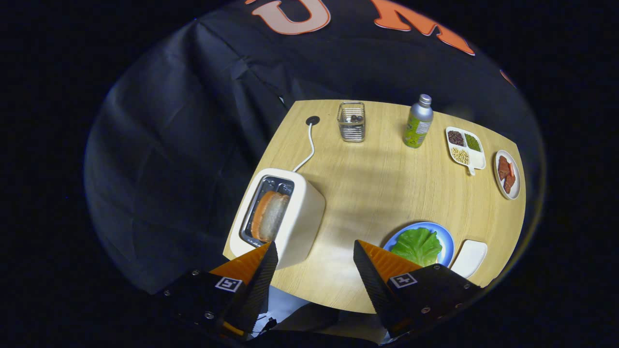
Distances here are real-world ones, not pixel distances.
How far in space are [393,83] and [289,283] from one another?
86.7 cm

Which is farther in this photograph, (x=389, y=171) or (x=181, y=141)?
(x=181, y=141)

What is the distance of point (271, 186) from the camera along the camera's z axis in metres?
0.310

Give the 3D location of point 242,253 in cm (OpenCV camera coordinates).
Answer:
(-14.2, 16.8, 26.4)

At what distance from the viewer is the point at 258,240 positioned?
0.268 m

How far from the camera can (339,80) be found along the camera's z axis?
59.3 centimetres

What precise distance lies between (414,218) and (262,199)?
0.357 meters

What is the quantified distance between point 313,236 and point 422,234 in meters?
0.272

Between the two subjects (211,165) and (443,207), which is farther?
(211,165)

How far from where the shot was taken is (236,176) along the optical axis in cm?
82.8

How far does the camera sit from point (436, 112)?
0.423 m

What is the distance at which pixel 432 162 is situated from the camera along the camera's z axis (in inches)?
14.52

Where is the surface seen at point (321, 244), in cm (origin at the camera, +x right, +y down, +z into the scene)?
(2.1, 19.2, 38.5)

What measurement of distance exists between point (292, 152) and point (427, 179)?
17.47 inches

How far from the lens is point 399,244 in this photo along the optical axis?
300 millimetres

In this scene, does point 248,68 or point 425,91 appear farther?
point 248,68

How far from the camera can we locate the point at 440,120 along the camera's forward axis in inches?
15.91

